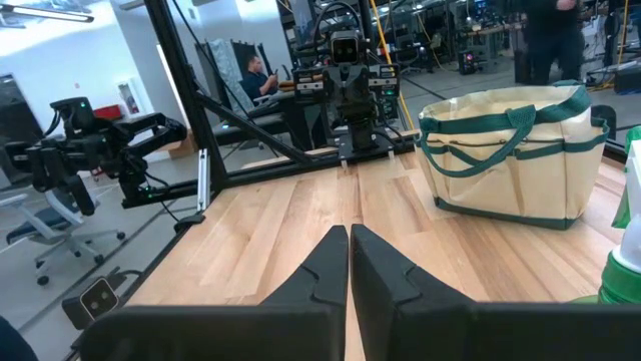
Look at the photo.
Does the camera see the point at (514, 250) from a shorter distance than the point at (23, 281)? (yes/no) Yes.
Say which is more distant from the camera: the point at (271, 46) or the point at (498, 138). The point at (271, 46).
Tell me how far into the scene the point at (520, 252) sits, measured from the camera. About 35 cm.
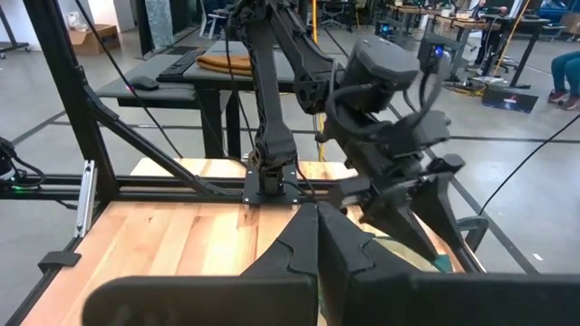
Does the camera see the point at (497, 161) from a shorter distance than the point at (457, 95)? (yes/no) Yes.
Say which is more distant from the camera: the point at (309, 148) or the point at (53, 297). The point at (309, 148).
Tell me how far into the scene the point at (568, 28) sits, measured from the camera. About 546 cm.
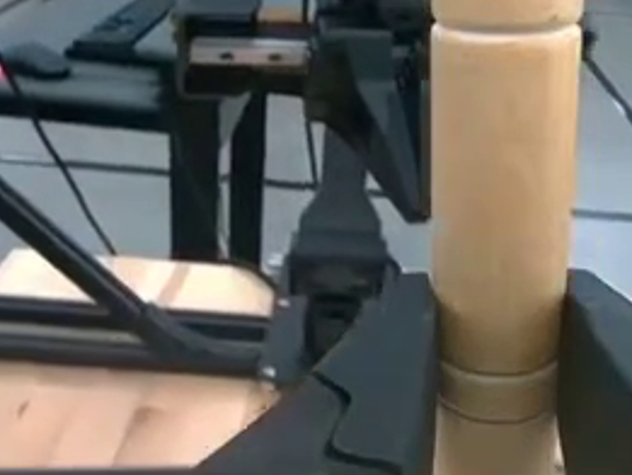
Does the camera see the point at (221, 384) from a shorter distance than the point at (514, 136)? (yes/no) No.
Say which is more distant from the camera: the point at (596, 410) or the point at (56, 456). The point at (56, 456).
Tell me how far into the scene the point at (81, 66) sits, measured from the camera. About 125 cm.
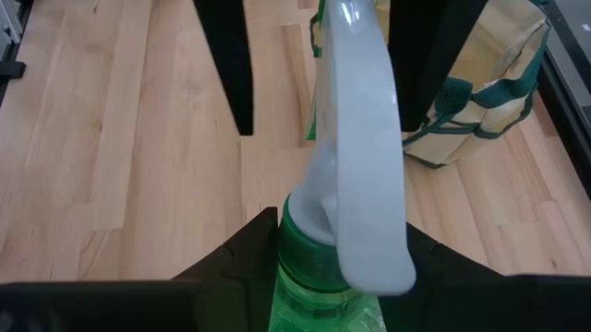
Does the camera see the point at (348, 153) from a shorter distance than the point at (20, 153)? (yes/no) Yes.
Say which is more distant from the camera: the point at (451, 134) or the point at (338, 304). The point at (451, 134).
Tell me how far into the scene the point at (103, 239) sits, measured from the camera. About 34 cm.
